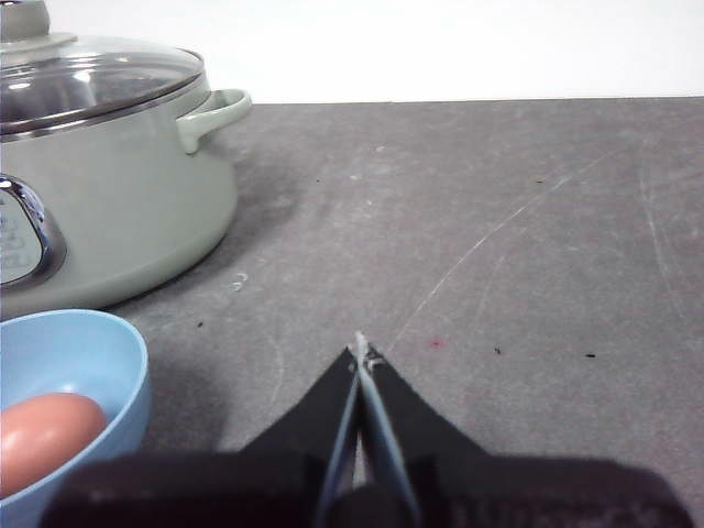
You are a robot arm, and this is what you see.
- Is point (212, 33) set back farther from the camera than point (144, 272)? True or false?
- True
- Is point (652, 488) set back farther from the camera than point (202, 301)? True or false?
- False
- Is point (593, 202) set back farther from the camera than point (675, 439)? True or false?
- True
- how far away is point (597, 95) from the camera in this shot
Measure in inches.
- 27.2 inches
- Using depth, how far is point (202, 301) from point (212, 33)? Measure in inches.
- 21.4 inches
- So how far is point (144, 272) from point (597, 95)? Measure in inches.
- 25.1 inches
